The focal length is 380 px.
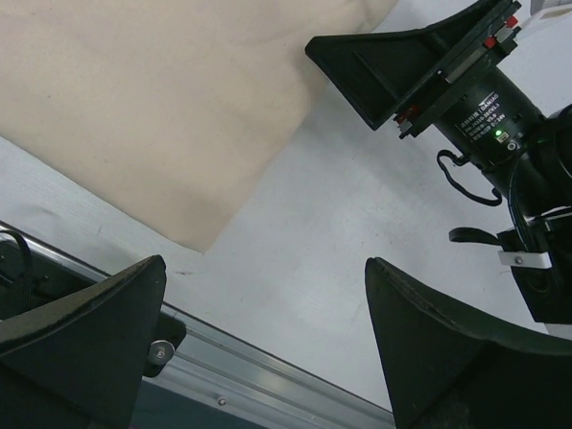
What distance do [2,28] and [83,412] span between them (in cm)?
25.1

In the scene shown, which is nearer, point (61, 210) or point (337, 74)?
point (337, 74)

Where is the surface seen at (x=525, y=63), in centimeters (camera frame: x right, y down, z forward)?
(28.6, -18.0, 45.4)

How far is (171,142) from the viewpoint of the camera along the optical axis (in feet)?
0.937

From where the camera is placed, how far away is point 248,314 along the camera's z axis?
426 mm

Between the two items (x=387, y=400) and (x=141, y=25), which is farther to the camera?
(x=387, y=400)

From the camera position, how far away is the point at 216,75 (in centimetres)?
29.0

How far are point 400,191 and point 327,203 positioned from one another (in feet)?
0.304

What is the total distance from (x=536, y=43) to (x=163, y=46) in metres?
0.432

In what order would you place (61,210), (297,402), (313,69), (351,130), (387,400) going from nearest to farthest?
(313,69) < (61,210) < (351,130) < (297,402) < (387,400)

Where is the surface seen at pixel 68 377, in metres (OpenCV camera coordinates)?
(-0.047, 0.035, 0.080)

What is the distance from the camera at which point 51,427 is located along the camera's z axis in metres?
0.074

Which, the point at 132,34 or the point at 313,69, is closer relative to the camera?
the point at 132,34

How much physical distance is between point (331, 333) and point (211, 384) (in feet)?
0.512

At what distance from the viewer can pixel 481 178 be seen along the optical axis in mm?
476

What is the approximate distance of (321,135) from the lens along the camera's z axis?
39.9cm

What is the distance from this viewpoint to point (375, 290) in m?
0.135

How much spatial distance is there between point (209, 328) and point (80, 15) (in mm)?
314

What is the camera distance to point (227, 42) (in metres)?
0.289

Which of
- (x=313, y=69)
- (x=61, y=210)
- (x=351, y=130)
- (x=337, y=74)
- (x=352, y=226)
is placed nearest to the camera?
(x=337, y=74)

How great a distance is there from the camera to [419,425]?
0.093 meters

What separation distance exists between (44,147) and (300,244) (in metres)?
0.262

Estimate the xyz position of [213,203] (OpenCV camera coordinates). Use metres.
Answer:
(-0.061, -0.009, 0.315)
